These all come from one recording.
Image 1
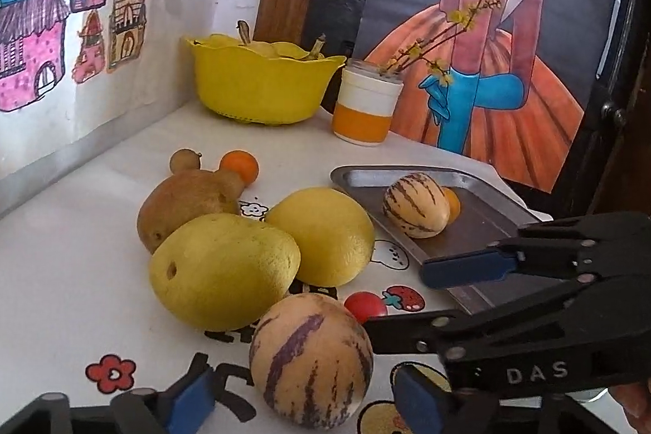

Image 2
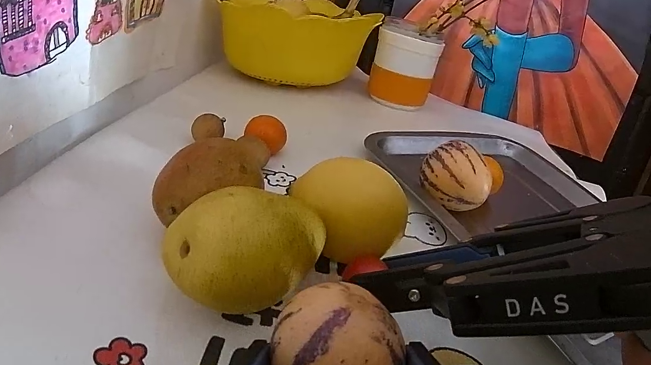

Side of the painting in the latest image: left.
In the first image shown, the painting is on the left.
